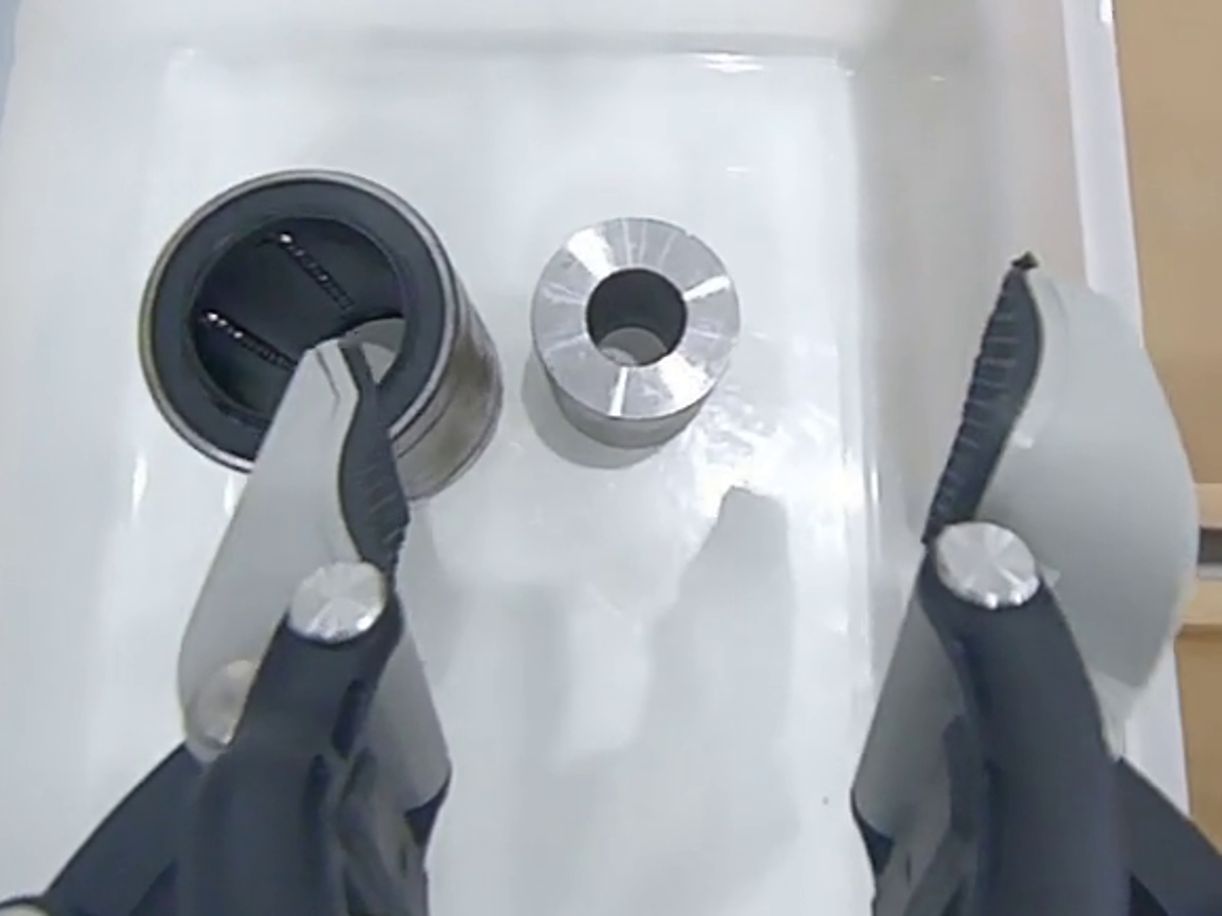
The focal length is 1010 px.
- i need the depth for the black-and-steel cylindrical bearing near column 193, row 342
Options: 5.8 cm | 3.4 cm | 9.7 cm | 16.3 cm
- 16.3 cm
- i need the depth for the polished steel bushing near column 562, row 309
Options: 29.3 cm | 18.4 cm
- 18.4 cm
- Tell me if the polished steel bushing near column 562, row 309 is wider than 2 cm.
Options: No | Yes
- Yes
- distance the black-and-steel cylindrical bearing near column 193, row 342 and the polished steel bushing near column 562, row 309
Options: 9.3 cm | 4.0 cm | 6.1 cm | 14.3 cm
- 6.1 cm
